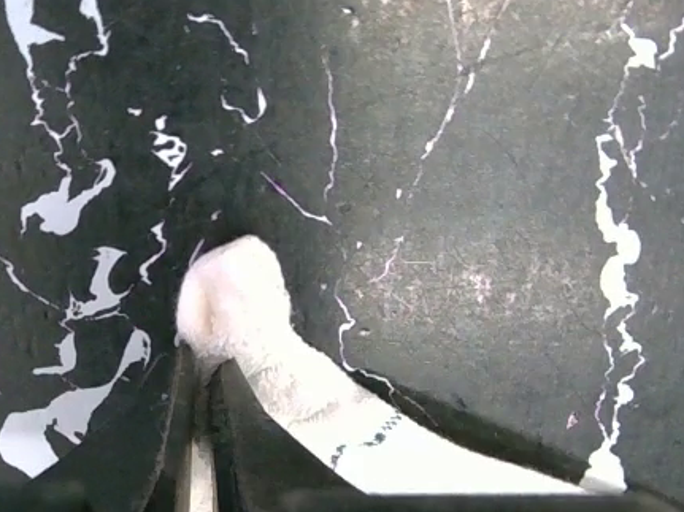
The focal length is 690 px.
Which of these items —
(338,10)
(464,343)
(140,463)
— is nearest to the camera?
(140,463)

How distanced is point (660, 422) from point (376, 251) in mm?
75

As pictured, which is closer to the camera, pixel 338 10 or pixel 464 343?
pixel 338 10

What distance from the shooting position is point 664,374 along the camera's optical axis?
6.29 inches

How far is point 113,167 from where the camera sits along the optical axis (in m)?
0.13

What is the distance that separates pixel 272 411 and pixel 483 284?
0.167 feet

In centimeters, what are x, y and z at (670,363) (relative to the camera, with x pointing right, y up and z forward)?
(6.8, -2.3, 15.9)

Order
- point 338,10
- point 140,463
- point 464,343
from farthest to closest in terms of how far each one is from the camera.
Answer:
1. point 464,343
2. point 338,10
3. point 140,463

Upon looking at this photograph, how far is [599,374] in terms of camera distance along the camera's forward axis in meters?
0.16

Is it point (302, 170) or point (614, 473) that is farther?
point (614, 473)

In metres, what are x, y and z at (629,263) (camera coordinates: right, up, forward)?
(0.056, -0.002, 0.150)

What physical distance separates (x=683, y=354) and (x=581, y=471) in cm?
3.4

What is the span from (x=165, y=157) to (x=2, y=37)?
0.124 feet

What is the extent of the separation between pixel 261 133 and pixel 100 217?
0.04 m

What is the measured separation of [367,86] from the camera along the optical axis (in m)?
0.13

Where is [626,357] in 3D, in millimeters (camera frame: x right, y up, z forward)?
(59, -22, 157)

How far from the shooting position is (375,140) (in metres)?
0.14

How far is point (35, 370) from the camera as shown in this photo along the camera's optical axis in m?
0.14

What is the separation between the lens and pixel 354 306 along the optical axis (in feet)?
0.48

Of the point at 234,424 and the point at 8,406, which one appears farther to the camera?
the point at 8,406

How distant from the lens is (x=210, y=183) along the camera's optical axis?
5.28 inches

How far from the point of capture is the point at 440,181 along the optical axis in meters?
0.14
